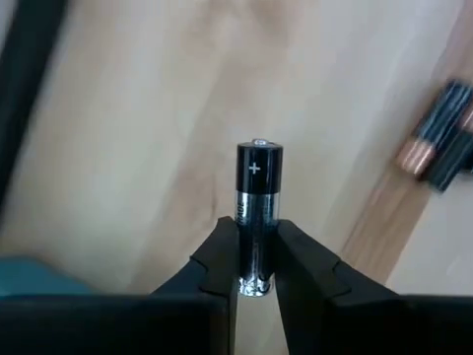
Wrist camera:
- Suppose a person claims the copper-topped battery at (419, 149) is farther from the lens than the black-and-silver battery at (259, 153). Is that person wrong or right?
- right
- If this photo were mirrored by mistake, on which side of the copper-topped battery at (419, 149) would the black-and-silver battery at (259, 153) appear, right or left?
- right
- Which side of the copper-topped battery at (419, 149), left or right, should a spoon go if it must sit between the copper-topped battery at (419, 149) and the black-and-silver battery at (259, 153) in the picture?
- left
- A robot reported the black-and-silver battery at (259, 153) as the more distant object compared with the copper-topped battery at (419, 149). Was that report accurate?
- no
